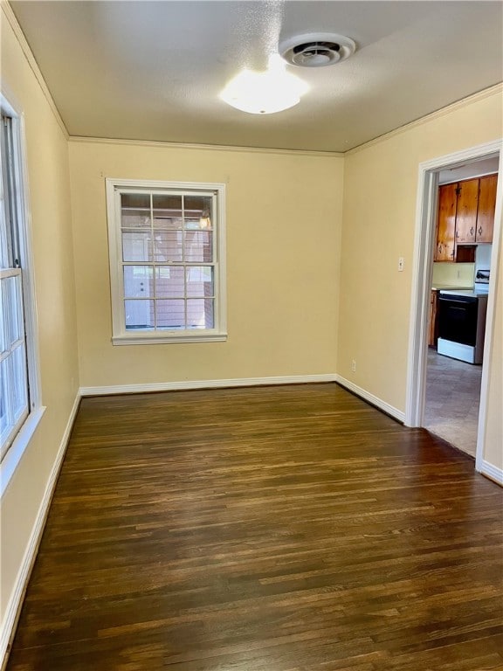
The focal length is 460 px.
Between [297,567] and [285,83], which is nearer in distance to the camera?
[297,567]

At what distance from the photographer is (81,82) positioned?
116 inches

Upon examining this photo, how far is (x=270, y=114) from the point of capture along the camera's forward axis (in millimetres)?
3607

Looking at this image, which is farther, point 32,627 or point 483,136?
point 483,136

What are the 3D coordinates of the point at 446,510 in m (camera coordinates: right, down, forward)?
(1.11, 1.00, 2.64)

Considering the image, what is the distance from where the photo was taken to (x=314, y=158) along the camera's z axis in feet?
16.1

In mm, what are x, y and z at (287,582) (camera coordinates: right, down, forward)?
(160, 1090, 2045)

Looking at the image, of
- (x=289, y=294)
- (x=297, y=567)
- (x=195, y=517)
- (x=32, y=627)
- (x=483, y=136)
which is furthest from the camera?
(x=289, y=294)

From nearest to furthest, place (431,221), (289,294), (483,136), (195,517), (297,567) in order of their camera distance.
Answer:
(297,567) < (195,517) < (483,136) < (431,221) < (289,294)

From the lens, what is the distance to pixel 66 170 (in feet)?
13.7

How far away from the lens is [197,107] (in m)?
3.46

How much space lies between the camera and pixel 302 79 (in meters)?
2.88

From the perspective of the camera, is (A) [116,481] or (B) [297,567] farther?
(A) [116,481]

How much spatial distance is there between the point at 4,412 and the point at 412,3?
250cm

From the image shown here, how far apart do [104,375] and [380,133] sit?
3.50 m

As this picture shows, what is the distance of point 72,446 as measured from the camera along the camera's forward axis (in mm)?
3486

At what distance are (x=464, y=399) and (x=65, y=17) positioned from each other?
453cm

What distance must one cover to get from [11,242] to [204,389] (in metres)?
2.99

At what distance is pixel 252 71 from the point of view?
2.77m

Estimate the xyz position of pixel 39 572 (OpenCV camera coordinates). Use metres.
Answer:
(-0.95, 1.07, 2.08)

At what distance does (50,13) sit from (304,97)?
169 cm

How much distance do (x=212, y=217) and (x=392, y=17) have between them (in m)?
2.91

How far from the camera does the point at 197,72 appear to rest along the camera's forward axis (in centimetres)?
279
